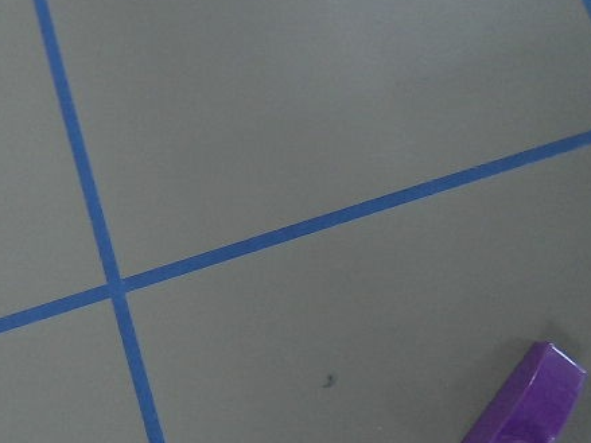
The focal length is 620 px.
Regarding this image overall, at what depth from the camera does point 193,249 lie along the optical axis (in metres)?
0.43

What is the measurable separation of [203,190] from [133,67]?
0.357 ft

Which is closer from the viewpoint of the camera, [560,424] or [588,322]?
[560,424]

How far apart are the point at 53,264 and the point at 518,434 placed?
1.049ft

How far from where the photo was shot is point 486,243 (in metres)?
0.45

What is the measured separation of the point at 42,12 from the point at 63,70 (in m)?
0.05

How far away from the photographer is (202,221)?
1.440ft

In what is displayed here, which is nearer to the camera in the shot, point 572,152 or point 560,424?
point 560,424

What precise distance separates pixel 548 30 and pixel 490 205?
15.0cm

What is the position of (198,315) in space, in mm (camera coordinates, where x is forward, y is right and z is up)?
(425, -67, -65)

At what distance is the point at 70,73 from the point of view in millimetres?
453

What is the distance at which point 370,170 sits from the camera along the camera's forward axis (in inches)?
18.01

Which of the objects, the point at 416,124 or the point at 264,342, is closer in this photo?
the point at 264,342

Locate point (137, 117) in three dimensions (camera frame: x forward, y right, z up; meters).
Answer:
(0.451, -0.115, 0.076)

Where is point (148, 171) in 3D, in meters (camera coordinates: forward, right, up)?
(0.443, -0.106, 0.036)

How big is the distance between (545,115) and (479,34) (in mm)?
79

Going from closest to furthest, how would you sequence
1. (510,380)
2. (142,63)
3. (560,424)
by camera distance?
(560,424)
(510,380)
(142,63)

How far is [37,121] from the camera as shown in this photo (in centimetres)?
44.3

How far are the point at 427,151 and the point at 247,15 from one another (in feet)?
0.56

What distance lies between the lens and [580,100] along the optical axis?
484mm

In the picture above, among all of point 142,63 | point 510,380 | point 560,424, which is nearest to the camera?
point 560,424

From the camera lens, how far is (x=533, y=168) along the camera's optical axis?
1.536 ft

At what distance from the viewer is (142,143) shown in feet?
1.47
